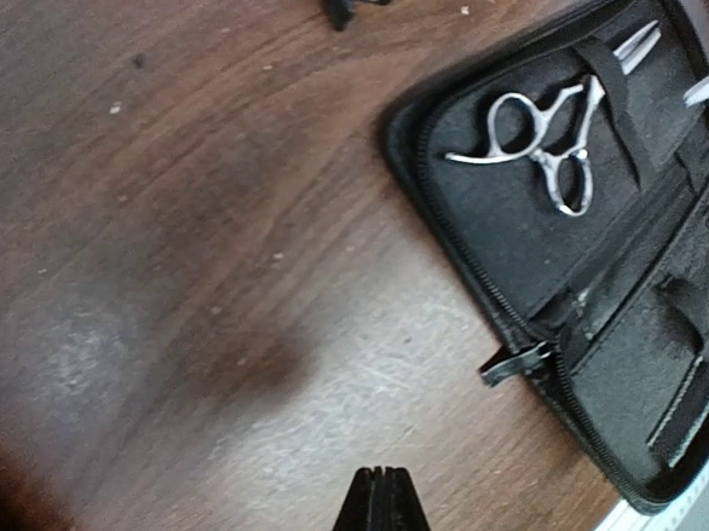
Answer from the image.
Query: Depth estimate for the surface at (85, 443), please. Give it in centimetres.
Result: ~11.0 cm
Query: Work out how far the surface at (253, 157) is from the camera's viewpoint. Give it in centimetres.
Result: ~12.0 cm
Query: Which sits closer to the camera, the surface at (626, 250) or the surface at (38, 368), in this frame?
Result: the surface at (38, 368)
